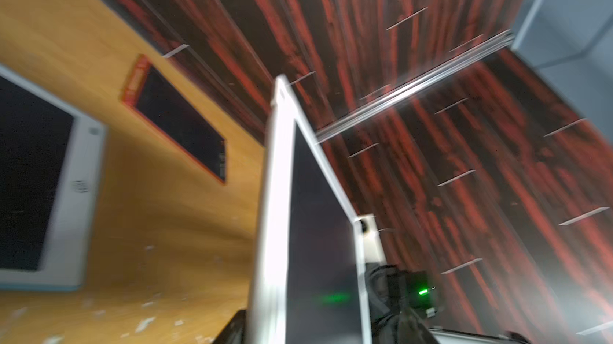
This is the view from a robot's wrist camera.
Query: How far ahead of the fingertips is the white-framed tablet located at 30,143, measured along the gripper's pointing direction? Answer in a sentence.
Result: In the pointing direction, the distance still to close between the jaws and the white-framed tablet located at 30,143 is 6.2in.
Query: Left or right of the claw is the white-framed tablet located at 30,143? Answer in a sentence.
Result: The white-framed tablet located at 30,143 lies to the gripper's left.
